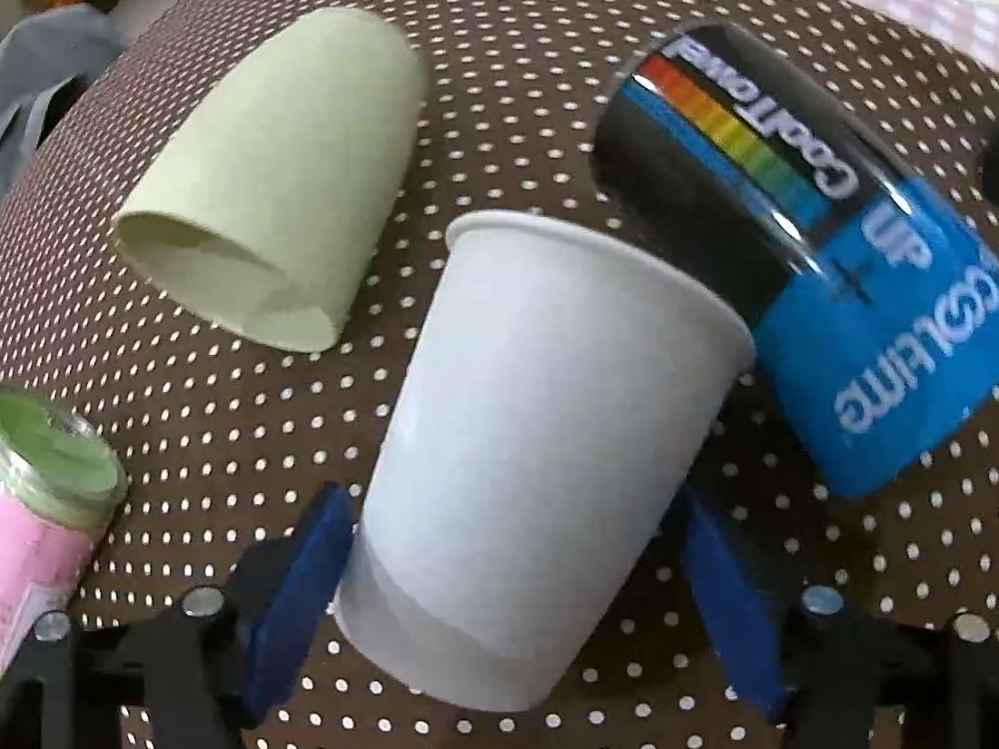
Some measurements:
The real width of the white paper cup @ (572, 370) is roughly 5.1 cm.
